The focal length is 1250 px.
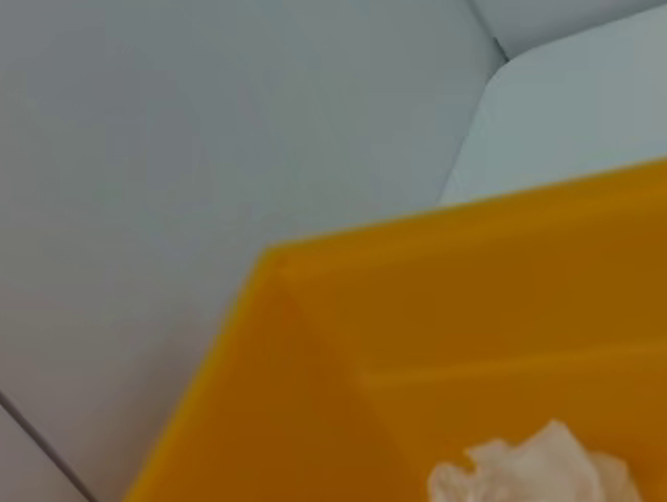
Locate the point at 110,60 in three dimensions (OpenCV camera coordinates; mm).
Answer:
(-84, -71, 465)

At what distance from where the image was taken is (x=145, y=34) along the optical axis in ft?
1.588

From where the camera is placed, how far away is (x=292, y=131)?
0.549 m

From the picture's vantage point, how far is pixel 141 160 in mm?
469

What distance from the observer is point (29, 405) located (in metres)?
0.407

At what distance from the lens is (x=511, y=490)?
1.364 feet

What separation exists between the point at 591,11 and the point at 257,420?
1.212ft

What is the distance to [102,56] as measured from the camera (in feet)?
1.514

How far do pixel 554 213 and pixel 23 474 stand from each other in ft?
0.604

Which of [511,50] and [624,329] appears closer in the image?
[624,329]

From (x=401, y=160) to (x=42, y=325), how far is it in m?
0.248

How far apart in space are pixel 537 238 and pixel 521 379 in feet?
0.201

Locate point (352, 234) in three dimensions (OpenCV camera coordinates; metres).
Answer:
(0.006, -0.005, 0.404)

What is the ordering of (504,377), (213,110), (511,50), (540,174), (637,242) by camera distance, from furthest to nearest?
(511,50) → (540,174) → (213,110) → (504,377) → (637,242)

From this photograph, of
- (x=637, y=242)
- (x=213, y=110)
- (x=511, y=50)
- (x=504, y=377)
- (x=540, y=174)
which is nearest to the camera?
(x=637, y=242)

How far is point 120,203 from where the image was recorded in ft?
1.496

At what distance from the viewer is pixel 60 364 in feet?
1.378

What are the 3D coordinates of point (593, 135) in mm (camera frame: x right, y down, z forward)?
(121, -55, 602)

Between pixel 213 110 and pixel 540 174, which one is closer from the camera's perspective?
pixel 213 110

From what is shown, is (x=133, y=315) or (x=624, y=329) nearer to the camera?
(x=624, y=329)

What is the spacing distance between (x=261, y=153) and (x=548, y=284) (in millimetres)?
180

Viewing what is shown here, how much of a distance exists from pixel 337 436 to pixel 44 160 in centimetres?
13.8

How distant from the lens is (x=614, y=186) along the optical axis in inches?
13.86
